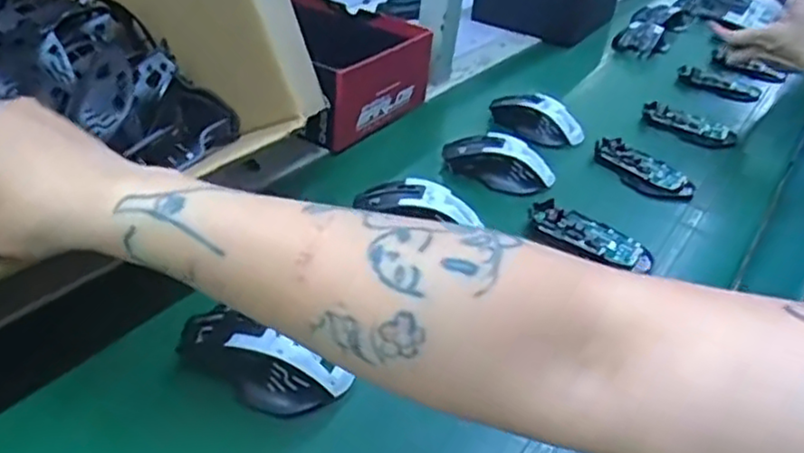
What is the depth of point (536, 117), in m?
0.79
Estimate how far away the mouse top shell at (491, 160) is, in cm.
70.7
